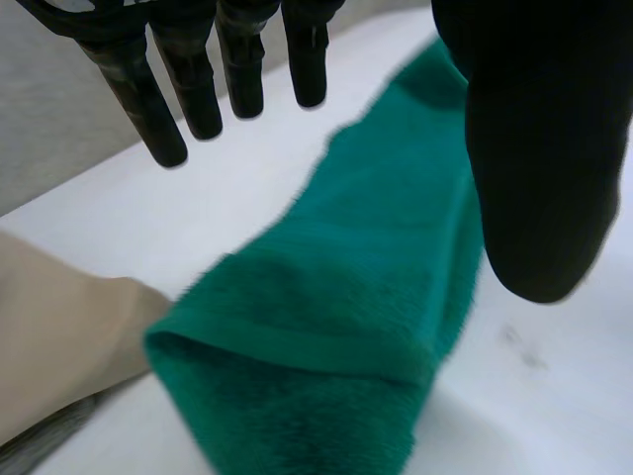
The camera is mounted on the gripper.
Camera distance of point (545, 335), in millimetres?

190 millimetres.

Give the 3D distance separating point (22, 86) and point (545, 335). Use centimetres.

69.1 centimetres.

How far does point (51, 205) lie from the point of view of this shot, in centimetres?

55.0 centimetres.

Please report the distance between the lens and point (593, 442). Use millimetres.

157 millimetres.

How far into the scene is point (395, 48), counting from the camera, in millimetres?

655 millimetres.

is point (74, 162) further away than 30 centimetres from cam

Yep.

